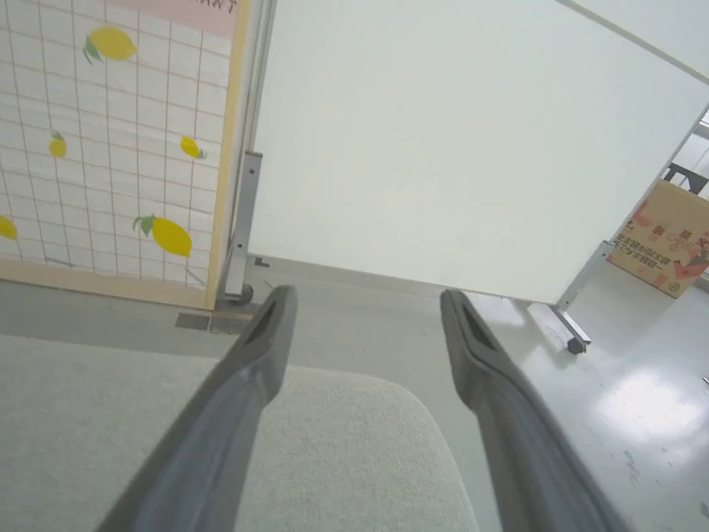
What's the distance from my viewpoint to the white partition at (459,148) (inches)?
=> Approximately 37.3in
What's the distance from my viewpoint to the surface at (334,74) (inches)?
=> Approximately 32.1in
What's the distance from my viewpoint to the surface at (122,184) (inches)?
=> Approximately 28.1in
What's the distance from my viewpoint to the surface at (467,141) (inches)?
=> Approximately 36.9in
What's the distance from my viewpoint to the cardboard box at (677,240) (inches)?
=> Approximately 74.4in
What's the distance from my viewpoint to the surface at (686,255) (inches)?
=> Approximately 74.0in
